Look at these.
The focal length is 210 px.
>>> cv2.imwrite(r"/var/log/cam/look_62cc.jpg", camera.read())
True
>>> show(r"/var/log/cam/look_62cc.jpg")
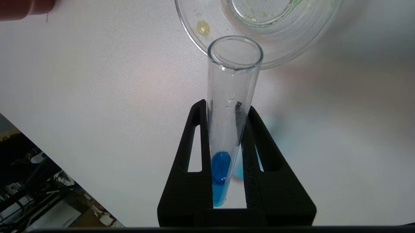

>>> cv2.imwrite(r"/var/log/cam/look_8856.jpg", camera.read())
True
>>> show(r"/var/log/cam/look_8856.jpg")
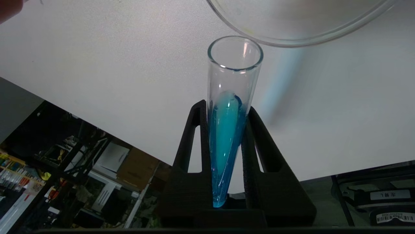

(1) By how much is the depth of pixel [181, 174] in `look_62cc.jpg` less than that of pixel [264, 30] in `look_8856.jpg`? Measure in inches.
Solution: 1.2 inches.
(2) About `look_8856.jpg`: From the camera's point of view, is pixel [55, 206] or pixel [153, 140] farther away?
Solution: Pixel [55, 206].
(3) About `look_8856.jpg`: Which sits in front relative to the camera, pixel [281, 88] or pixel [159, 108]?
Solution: Pixel [281, 88].
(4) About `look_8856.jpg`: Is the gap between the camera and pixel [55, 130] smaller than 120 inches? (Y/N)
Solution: Y.
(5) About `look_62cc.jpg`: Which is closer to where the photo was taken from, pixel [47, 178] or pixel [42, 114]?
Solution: Pixel [42, 114].
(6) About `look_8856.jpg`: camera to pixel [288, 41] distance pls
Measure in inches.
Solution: Around 4.3 inches.
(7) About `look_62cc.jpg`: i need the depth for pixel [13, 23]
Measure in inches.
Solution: Around 10.0 inches.
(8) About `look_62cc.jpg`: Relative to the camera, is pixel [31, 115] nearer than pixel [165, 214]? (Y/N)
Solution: N.
